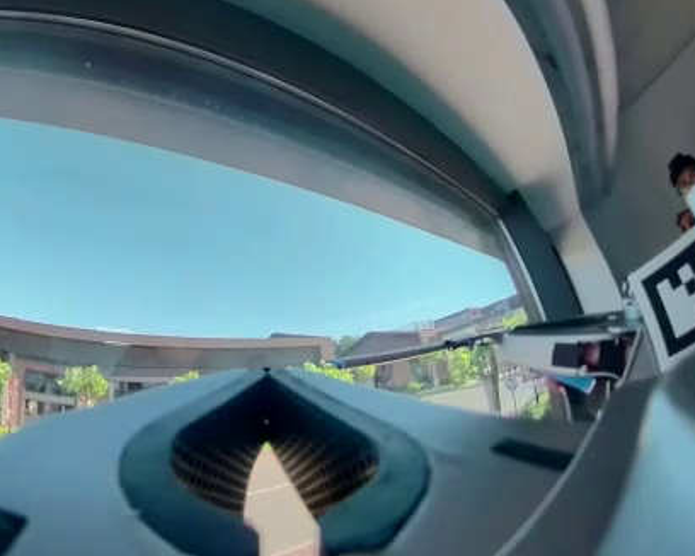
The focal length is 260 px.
Query: Camera-to-pixel (470, 167) range?
(A) 1122mm
(B) 770mm
Result: B
Query: Camera-to-pixel (167, 405) range?
(A) 64mm
(B) 29mm
Result: A
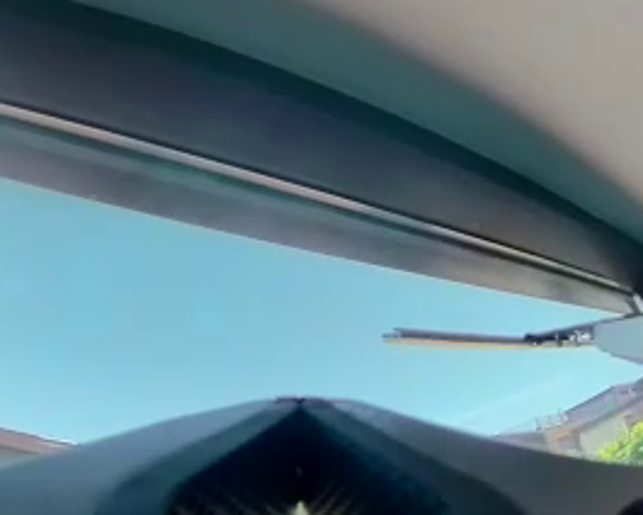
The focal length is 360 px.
Query: Camera-to-pixel (52, 25) range?
(A) 200mm
(B) 143mm
Result: A
Query: Camera-to-pixel (464, 200) range?
(A) 599mm
(B) 381mm
(C) 242mm
(D) 154mm
Result: B
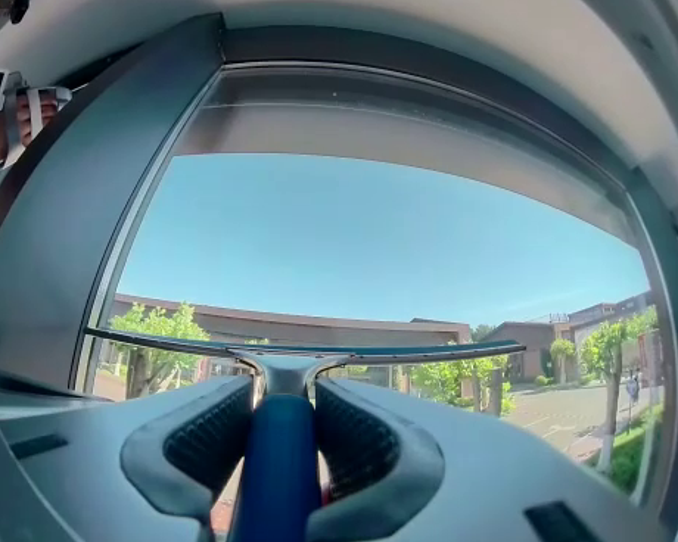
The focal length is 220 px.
Query: Camera-to-pixel (353, 128) range?
(A) 1098mm
(B) 531mm
Result: B
Query: Camera-to-pixel (416, 120) range?
(A) 1549mm
(B) 576mm
(C) 945mm
(D) 352mm
Result: B
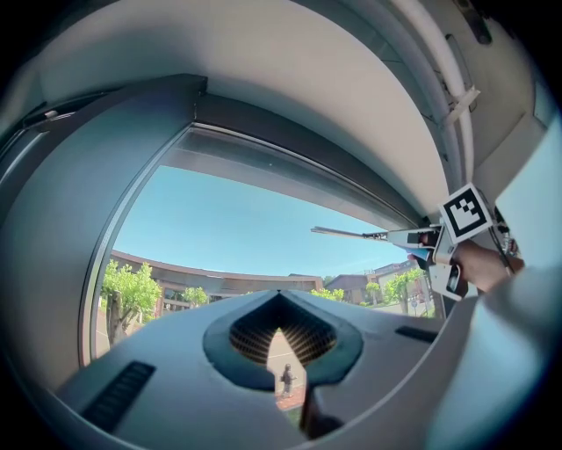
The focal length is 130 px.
Query: Camera-to-pixel (331, 173) range?
(A) 279mm
(B) 179mm
(C) 437mm
Result: C
Query: Camera-to-pixel (242, 301) range?
(A) 138mm
(B) 49mm
(C) 82mm
Result: C
